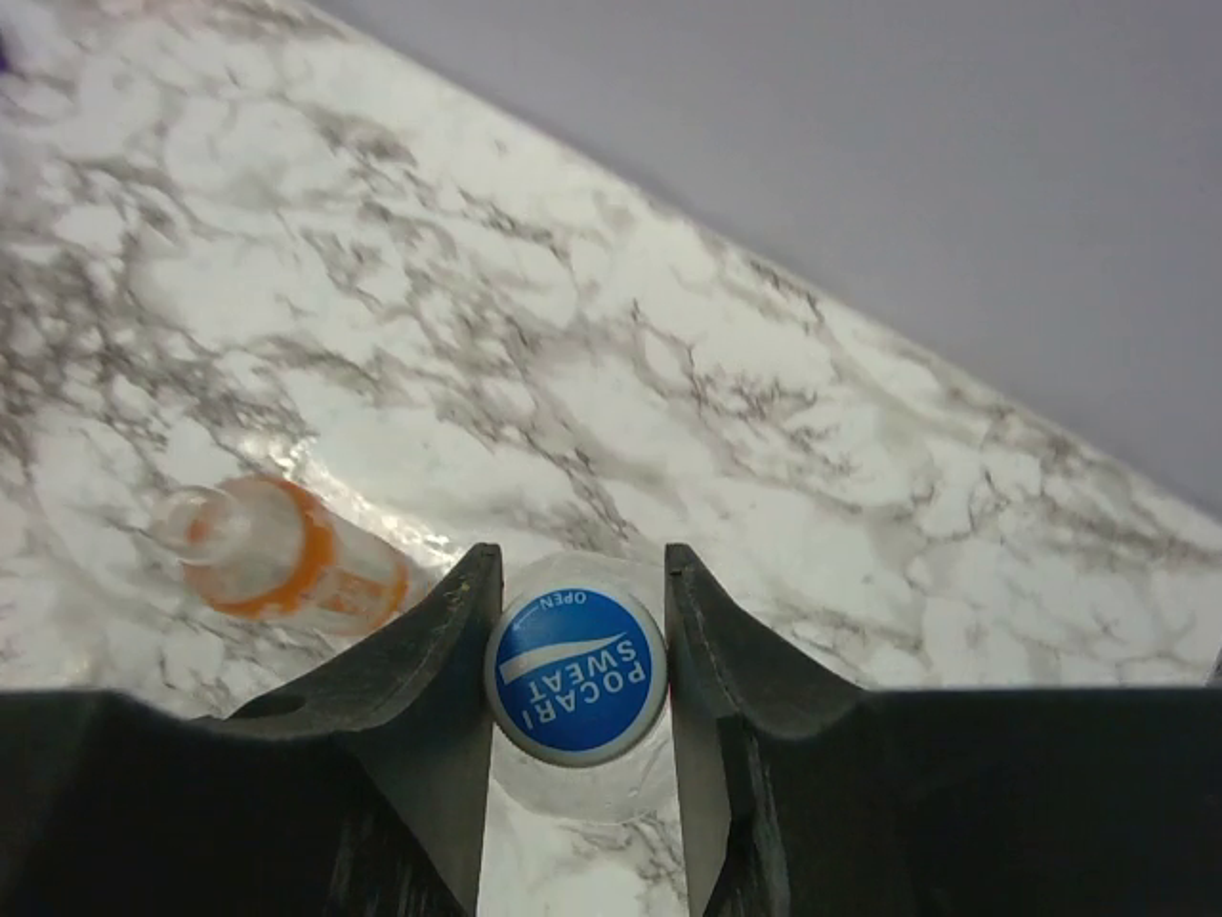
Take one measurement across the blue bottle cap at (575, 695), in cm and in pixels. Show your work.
Real size ≈ 2.8 cm
Opposite edges: (575, 585), (575, 765)
Size in the image = 765 - 585 = 180 px
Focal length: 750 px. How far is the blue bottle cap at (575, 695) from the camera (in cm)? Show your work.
Depth = focal length · real size / size in the image = 750 · 2.8 / 180 = 11.7 cm
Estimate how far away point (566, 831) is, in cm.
45.4
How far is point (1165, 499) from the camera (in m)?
0.52
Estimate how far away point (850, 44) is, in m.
0.37
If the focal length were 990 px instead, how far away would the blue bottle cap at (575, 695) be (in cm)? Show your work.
Depth = focal length · real size / size in the image = 990 · 2.8 / 180 = 15.4 cm
